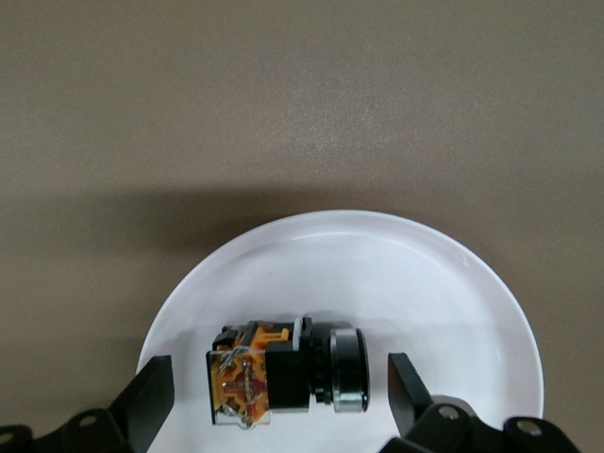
Ranking pixel (491, 224) and the orange switch at (283, 375) by depth, the farther comes out as pixel (491, 224).
Measured from the camera, pixel (180, 233) is 17 centimetres away.
The estimated depth of pixel (413, 38) from the camera is 16 centimetres.
